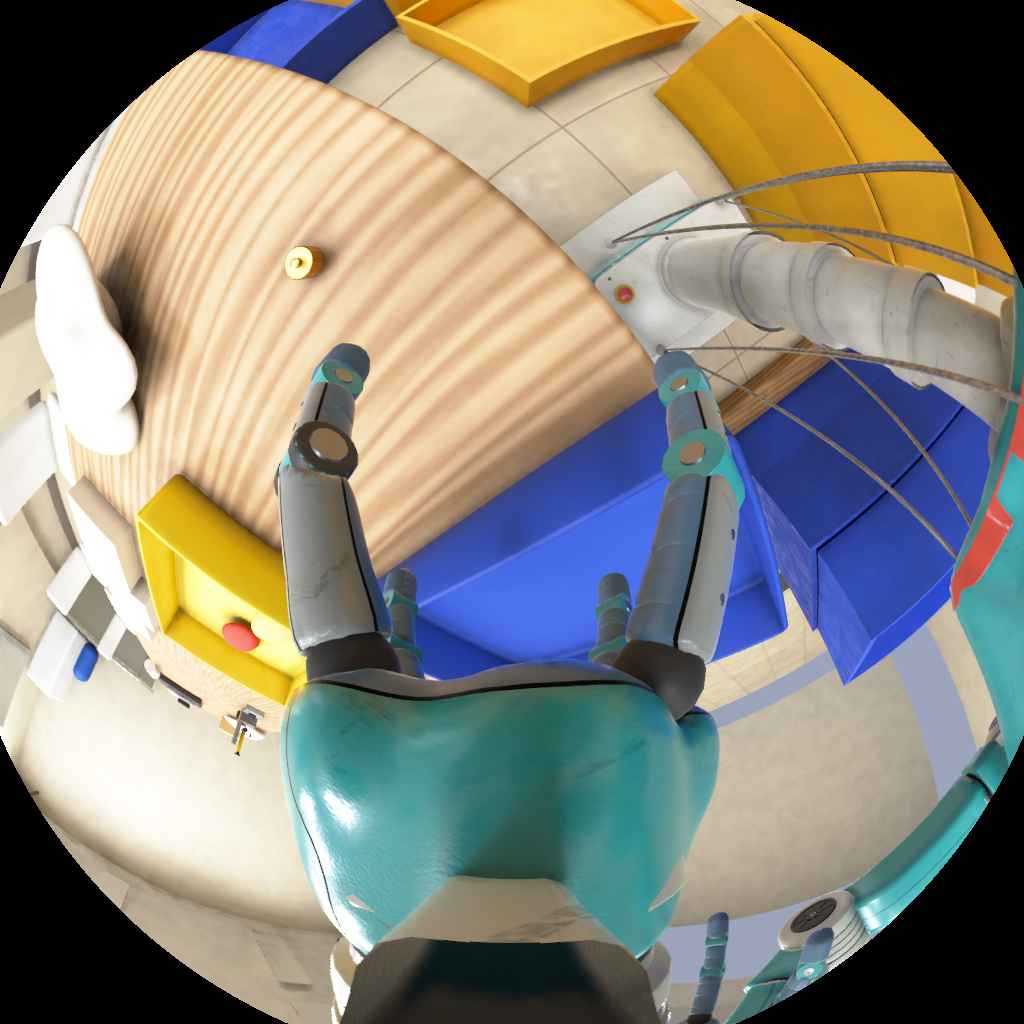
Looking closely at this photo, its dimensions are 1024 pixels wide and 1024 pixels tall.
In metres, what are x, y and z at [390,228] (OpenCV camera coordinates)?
(-0.083, -0.193, 0.161)

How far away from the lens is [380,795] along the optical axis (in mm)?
25

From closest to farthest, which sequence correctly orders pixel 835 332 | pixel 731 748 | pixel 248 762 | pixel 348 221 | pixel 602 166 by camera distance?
pixel 348 221 < pixel 835 332 < pixel 602 166 < pixel 248 762 < pixel 731 748

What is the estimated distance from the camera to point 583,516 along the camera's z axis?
0.584 ft

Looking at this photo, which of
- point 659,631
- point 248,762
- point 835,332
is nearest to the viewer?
point 659,631

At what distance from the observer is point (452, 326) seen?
0.211 metres

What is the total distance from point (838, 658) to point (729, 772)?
6074 millimetres

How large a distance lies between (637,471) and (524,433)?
12.2 cm

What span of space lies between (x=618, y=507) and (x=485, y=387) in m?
0.143

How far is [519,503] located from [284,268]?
0.816 ft

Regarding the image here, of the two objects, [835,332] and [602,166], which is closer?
[835,332]

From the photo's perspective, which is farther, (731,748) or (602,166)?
(731,748)

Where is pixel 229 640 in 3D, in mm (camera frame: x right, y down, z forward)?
(-564, 256, 470)

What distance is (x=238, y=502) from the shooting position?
0.311 m

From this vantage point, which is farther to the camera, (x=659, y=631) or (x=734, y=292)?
(x=734, y=292)

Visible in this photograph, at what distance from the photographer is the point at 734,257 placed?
31.8cm

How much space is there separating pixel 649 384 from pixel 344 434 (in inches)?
9.39

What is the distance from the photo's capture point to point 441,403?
24.9cm

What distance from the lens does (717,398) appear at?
97.4cm

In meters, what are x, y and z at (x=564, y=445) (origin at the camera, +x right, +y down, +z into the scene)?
(0.043, -0.055, 0.273)

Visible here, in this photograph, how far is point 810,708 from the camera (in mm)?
3544

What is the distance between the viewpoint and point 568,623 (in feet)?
1.335

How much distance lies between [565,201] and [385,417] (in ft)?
2.860
